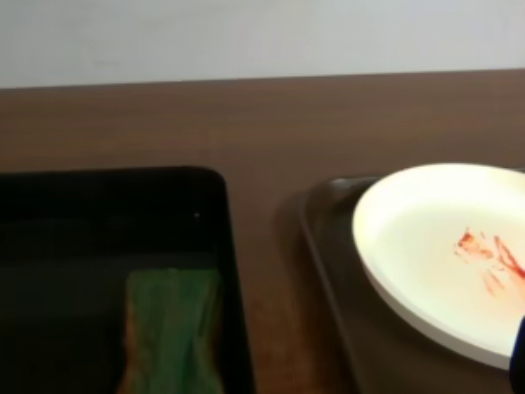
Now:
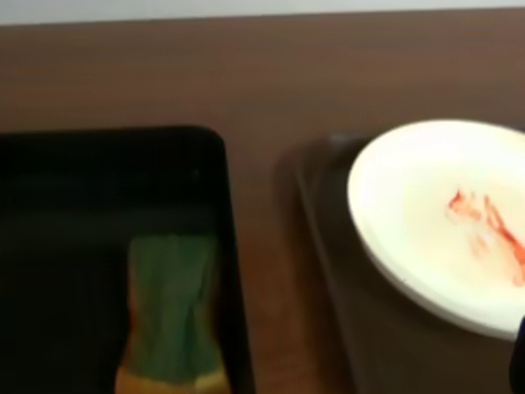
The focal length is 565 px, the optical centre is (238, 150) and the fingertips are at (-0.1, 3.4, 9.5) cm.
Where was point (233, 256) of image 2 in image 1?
[235, 292]
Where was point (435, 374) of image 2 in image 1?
out of view
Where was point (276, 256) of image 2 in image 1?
[280, 295]
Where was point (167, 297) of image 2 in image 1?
[166, 330]
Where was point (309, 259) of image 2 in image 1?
[316, 300]
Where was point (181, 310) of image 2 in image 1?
[180, 343]
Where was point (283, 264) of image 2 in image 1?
[288, 304]
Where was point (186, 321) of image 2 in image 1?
[185, 355]
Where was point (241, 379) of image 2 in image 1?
out of view
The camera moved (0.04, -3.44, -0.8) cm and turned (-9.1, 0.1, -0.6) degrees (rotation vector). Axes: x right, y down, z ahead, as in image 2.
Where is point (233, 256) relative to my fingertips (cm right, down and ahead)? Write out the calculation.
Match in image 1: (235, 292)
Lens distortion: small
With the camera's turn undone = (235, 292) rotated by (9.1, -0.1, 0.6) degrees = (233, 199)
Parallax in y = 199 - 256 = -57 px
Pixels from centre = 199 - 150 = 49 px
Depth = (focal length * move down - pixels from centre * move ahead) / parallax = (565 * (-3.44) - 49 * (-0.8)) / (-57) = (-1943.6 - (-39.2)) / (-57) = -1904.4 / (-57) = 33.4 cm
Right of the camera = (x - centre x) * depth / focal length = (233 - 238) * 33.4 / 565 = -0.3 cm
Down from the camera = (y - centre y) * depth / focal length = (256 - 150) * 33.4 / 565 = 6.3 cm
Offset = (right, down, depth) - fingertips = (-0.3, 6.3, 33.4) - (-0.1, 3.4, 9.5) = (-0.2, 2.9, 23.9) cm
If I closed now, would that point be between the fingertips? no
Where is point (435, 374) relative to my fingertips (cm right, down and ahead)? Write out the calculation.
Match in image 1: out of view, so can't triangulate
Depth ~ 29.9 cm
Right of the camera = (x - centre x) * depth / focal length = (435 - 238) * 29.9 / 565 = 10.4 cm
Down from the camera = (y - centre y) * depth / focal length = (374 - 150) * 29.9 / 565 = 11.9 cm
Offset = (right, down, depth) - fingertips = (10.4, 11.9, 29.9) - (-0.1, 3.4, 9.5) = (10.5, 8.5, 20.4) cm
If I closed now, would that point be between the fingertips? no
